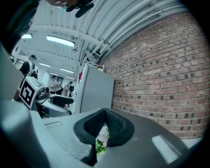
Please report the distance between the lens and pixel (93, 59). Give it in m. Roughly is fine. ~2.00m
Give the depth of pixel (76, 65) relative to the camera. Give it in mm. ~2990mm
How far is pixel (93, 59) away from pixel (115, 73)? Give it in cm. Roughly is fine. ~145cm
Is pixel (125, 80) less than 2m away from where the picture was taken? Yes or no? Yes
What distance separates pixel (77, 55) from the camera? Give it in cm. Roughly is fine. ~224cm
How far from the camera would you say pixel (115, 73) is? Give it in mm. ~1046mm
